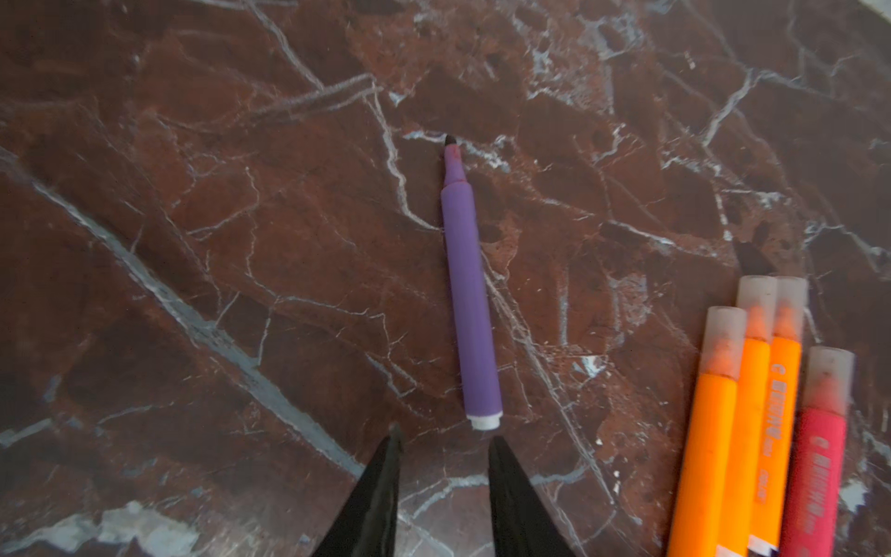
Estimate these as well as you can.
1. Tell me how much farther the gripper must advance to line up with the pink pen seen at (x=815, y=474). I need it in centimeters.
3.6 centimeters more.
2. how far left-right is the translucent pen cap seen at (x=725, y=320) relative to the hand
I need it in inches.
Something like 5.8 inches to the right.
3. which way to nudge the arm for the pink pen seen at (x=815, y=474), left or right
Right for the pink pen seen at (x=815, y=474).
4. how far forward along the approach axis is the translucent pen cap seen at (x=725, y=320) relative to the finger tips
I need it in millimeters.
71 millimeters or so.
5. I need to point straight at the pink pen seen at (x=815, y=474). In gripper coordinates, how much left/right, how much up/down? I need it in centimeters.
The gripper should go 18.9 centimeters to the right and 6.6 centimeters down.
